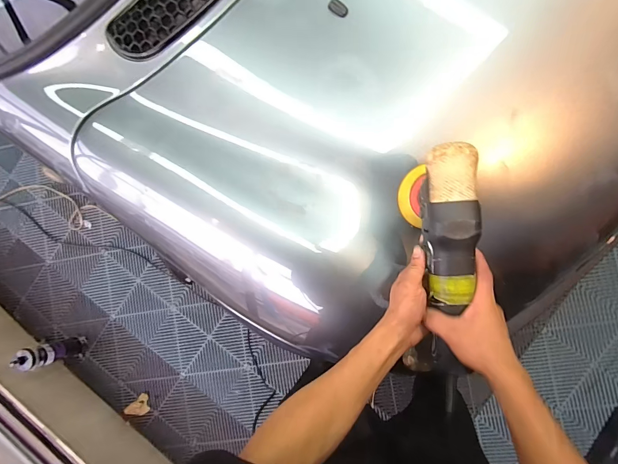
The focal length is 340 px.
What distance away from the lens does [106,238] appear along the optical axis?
4.916 feet

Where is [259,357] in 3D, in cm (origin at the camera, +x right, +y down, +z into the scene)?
(-19.1, 49.2, 132.9)

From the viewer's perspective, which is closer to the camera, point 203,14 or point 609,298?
point 203,14

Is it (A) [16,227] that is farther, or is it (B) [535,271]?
(A) [16,227]

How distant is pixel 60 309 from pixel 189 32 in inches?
56.92

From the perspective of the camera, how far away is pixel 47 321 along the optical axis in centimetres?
148.5

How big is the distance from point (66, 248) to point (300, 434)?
153.1 centimetres

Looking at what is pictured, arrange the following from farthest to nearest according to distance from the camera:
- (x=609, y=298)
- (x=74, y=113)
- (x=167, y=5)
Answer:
(x=609, y=298)
(x=74, y=113)
(x=167, y=5)

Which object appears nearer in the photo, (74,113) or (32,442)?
(74,113)

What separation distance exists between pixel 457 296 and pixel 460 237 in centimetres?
7.6

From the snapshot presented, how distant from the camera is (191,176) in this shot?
664 millimetres

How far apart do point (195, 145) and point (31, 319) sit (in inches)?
54.85

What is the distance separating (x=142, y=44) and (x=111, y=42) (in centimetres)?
4.3

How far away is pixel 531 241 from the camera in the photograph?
27.78 inches

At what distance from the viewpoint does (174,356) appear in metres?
1.38

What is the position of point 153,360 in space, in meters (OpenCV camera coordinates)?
(-0.617, 0.517, 1.384)

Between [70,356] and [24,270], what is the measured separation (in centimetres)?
52.2

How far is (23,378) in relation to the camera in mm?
1286

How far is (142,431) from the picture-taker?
1381 mm

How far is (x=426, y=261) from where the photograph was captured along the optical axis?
44.5 cm

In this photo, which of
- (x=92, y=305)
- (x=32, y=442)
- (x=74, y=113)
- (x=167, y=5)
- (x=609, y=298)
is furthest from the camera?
(x=92, y=305)

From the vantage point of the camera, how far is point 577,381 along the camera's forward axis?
3.539 feet

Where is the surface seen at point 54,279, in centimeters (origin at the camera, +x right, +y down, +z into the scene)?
(-108.2, 20.7, 152.1)
